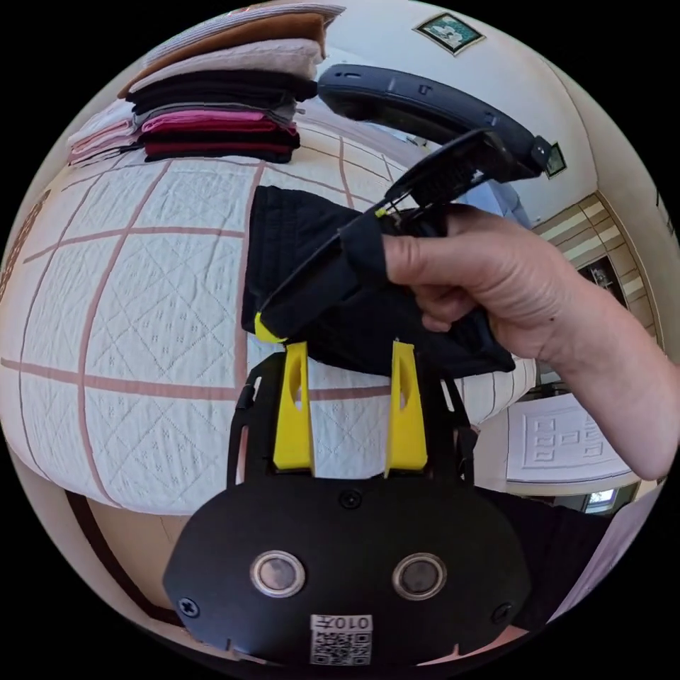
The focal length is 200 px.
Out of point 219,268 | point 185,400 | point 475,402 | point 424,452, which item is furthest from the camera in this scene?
point 475,402

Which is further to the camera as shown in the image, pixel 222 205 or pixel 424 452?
pixel 222 205

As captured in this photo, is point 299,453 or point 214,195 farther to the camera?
point 214,195

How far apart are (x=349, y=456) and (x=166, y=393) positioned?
195mm

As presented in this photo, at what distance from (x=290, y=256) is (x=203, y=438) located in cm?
20.8

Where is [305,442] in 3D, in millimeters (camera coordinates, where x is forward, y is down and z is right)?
(68, 35, -14)

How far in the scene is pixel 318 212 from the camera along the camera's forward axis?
0.805 feet

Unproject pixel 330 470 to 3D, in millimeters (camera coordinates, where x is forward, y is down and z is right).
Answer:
(187, 132, -13)

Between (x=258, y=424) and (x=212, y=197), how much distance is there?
318mm

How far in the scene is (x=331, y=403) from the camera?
0.205 meters

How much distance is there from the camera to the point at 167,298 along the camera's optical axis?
149 mm

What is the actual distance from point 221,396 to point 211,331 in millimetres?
61

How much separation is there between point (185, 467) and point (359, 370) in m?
0.209

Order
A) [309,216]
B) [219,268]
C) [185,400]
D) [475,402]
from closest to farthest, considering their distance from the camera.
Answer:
[185,400] → [219,268] → [309,216] → [475,402]

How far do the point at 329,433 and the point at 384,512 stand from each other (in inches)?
6.40

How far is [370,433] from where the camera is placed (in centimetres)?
22.0

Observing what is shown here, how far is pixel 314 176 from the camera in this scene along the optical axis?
0.307m

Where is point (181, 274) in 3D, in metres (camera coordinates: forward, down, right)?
(0.161, -0.077, -0.171)

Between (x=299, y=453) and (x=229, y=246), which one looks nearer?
(x=299, y=453)

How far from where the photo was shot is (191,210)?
0.182 meters

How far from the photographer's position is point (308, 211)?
23.8 centimetres

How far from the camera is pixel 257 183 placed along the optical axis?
23.8 cm

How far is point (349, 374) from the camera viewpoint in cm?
22.4
